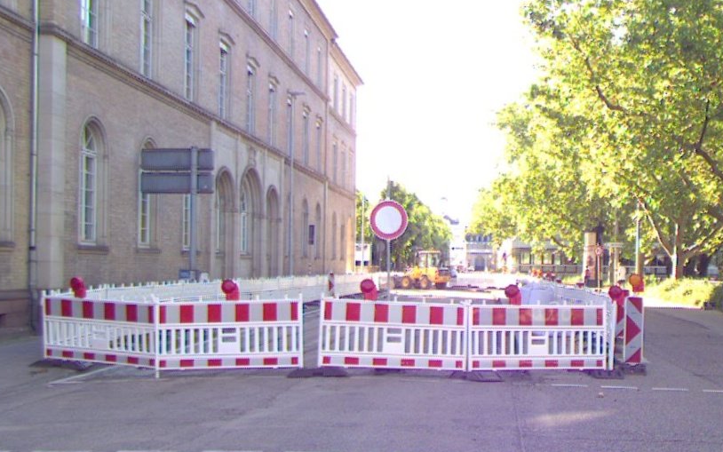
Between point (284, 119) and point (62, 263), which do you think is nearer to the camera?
point (62, 263)

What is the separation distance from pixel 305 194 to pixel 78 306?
99.7ft

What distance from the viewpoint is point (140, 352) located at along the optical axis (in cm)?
1303

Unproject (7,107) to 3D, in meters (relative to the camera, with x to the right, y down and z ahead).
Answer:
(-6.65, -2.13, 17.75)

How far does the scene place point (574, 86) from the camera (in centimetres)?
3192

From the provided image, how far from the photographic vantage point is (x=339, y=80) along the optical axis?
2195 inches

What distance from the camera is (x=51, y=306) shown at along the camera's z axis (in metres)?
13.7

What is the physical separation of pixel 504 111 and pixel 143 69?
55.3 meters

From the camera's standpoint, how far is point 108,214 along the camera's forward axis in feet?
70.6

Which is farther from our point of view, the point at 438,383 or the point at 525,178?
the point at 525,178

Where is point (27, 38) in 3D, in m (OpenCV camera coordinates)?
(-6.51, -3.54, 18.49)

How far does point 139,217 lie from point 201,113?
500 centimetres

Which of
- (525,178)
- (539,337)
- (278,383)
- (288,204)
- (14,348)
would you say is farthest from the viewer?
(525,178)

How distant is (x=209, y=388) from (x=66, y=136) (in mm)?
10659

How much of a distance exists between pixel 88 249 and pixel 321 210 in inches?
1086

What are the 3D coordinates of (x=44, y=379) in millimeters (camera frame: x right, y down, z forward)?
(-4075, 1938, 11926)

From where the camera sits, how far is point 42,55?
18.5 m

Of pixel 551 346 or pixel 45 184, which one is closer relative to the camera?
pixel 551 346

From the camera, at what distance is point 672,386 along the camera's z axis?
1085 cm

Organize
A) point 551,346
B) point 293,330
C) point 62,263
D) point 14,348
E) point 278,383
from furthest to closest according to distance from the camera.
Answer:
point 293,330 → point 62,263 → point 551,346 → point 14,348 → point 278,383

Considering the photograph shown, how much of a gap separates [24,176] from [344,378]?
993 cm

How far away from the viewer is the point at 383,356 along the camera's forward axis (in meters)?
12.4

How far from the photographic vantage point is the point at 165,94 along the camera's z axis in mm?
25180
